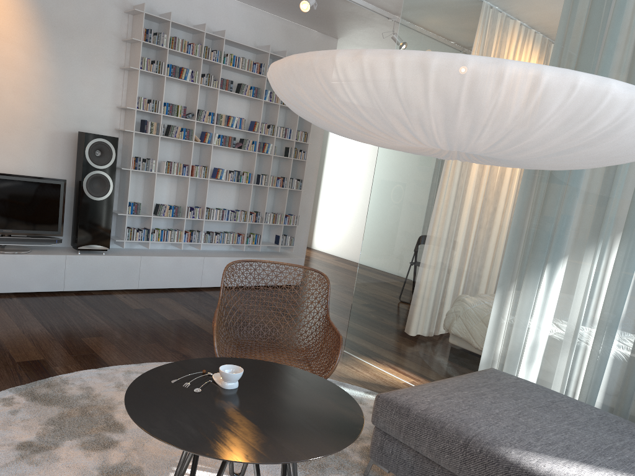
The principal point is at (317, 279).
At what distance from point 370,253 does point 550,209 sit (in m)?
1.35

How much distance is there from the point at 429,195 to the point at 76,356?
2430mm

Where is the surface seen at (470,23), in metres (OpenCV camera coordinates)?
(0.93, -1.56, 3.34)

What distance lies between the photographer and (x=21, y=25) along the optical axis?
13.8ft

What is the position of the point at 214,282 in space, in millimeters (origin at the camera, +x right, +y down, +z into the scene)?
(-1035, 37, 5497)

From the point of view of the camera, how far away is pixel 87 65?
15.0ft

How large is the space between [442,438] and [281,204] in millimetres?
4258

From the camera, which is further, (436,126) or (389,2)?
(389,2)

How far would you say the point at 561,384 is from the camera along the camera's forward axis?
2956 millimetres

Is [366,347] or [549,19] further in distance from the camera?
[366,347]

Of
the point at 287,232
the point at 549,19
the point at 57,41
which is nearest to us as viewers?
the point at 549,19

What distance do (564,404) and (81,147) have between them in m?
3.95

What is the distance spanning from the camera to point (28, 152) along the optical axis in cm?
445

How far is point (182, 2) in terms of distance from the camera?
496cm

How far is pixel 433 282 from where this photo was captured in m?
3.57

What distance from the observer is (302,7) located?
14.0 feet

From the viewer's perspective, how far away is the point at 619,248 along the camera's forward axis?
8.95 ft

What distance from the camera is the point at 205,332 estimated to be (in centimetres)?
414

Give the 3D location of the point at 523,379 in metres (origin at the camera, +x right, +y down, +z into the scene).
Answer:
(1.07, 0.52, 2.86)

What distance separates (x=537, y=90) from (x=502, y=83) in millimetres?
87

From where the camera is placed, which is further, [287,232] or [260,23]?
[287,232]

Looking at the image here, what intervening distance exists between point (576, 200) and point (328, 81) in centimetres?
187

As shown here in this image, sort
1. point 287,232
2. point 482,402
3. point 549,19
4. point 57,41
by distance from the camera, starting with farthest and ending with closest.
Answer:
point 287,232
point 57,41
point 549,19
point 482,402
